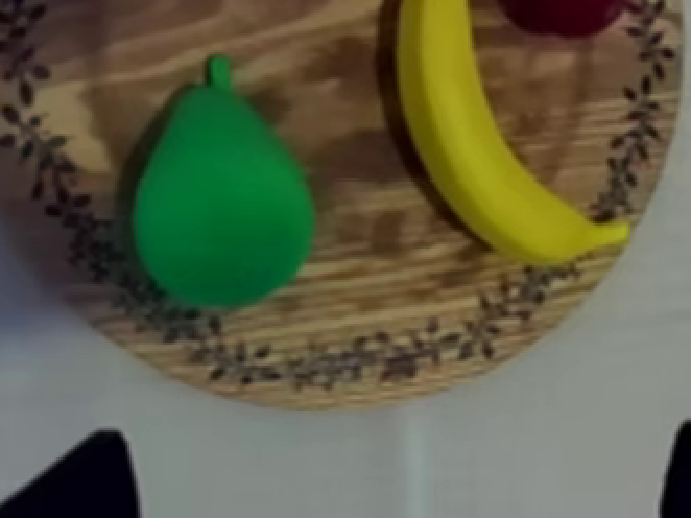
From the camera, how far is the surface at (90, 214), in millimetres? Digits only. 336
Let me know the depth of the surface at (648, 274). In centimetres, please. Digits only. 42
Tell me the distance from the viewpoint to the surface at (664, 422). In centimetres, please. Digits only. 44
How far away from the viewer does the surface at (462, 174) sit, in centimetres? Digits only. 35
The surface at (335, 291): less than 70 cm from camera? yes
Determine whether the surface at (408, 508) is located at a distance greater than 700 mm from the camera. no
